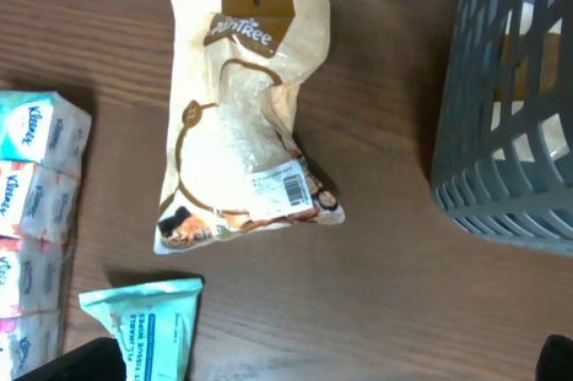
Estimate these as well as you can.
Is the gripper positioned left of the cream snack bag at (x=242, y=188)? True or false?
False.
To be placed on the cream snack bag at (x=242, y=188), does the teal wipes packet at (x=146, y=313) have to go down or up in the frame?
Up.
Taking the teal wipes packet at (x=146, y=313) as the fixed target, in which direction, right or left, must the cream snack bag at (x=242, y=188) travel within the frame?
Left.
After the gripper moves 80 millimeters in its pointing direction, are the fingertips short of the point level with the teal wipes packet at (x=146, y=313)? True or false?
True.
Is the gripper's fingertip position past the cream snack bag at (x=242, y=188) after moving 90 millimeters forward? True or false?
False.
